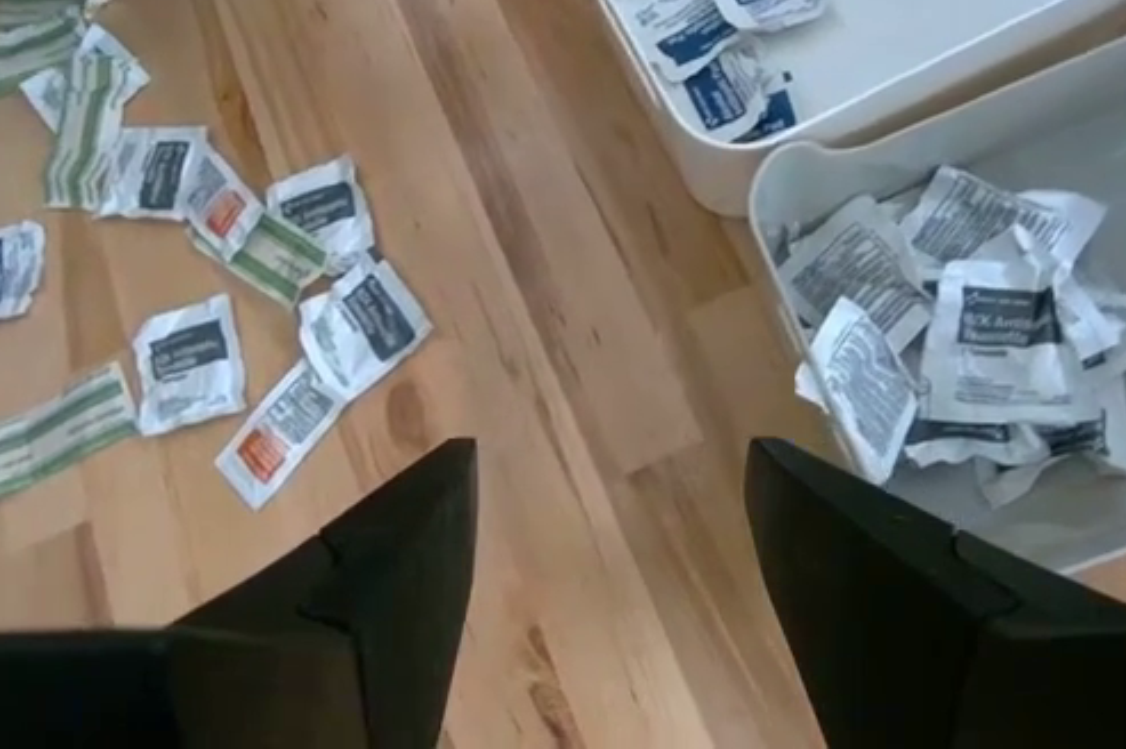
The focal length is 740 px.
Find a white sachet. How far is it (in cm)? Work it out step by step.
Position in the image: (364, 323)
Endpoints: (313, 362), (408, 290)
Apparent size = sqrt((408 - 313)^2 + (362 - 290)^2) = 119 px
Physical size ≈ 5.2 cm
Distance from the camera = focal length * physical size / apparent size = 740 * 5.2 / 119 = 32.3 cm
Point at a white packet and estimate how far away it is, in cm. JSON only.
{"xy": [186, 341], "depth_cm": 33.8}
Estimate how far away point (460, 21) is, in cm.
35.0
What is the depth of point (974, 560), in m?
0.07
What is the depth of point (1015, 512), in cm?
24.9
